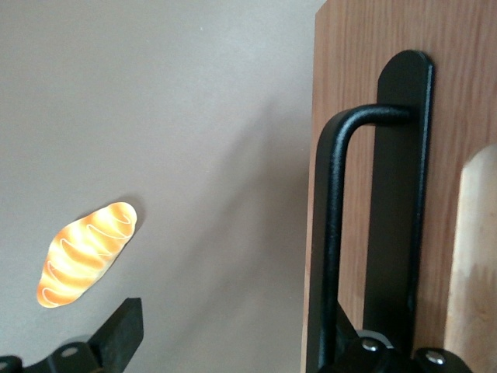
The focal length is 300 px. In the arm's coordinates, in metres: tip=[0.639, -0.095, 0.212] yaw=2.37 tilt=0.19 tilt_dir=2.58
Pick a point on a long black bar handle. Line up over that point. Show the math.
Long black bar handle: pixel (336, 232)
Where the gripper would land: (208, 213)
Gap right in the picture ≈ 0.032 m
Gap up in the picture ≈ 0.044 m, ignoring height (the point only appears below the landing spot because of the viewpoint)
Picture right, in the arm's axes = (cos(yaw), sin(yaw)) = (cos(2.37), sin(2.37)) = (-0.717, 0.697)
Picture up, in the arm's axes = (-sin(yaw), cos(yaw)) = (-0.697, -0.717)
Move = gap right × picture right + gap up × picture up = 0.032 × (-0.717, 0.697) + 0.044 × (-0.697, -0.717) = (-0.054, -0.009) m
New position = tip + move = (0.639, -0.095) + (-0.054, -0.009) = (0.585, -0.104) m
Distance to move = √((-0.054)² + (-0.009)²) = 0.055 m
Lined up already (within 0.02 m)? 0.055 ≥ 0.02, so no
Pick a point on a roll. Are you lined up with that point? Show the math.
Roll: pixel (86, 252)
Where the gripper would land: (208, 213)
Gap right in the picture ≈ -0.128 m
Gap up in the picture ≈ -0.027 m
Picture right, in the arm's axes = (cos(yaw), sin(yaw)) = (cos(2.37), sin(2.37)) = (-0.717, 0.697)
Picture up, in the arm's axes = (-sin(yaw), cos(yaw)) = (-0.697, -0.717)
Move = gap right × picture right + gap up × picture up = -0.128 × (-0.717, 0.697) + (-0.027) × (-0.697, -0.717) = (0.111, -0.070) m
New position = tip + move = (0.639, -0.095) + (0.111, -0.070) = (0.750, -0.165) m
Distance to move = √(0.111² + (-0.070)²) = 0.131 m
Lined up (within 0.02 m)? 0.131 ≥ 0.02, so no
